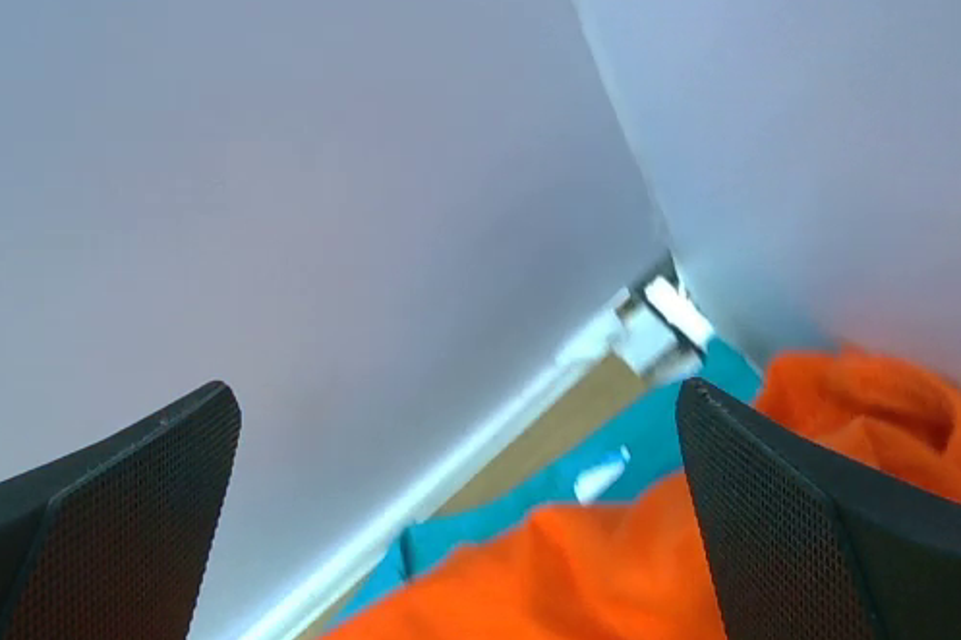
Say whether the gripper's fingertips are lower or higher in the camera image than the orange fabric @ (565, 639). higher
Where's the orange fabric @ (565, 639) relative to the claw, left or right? right
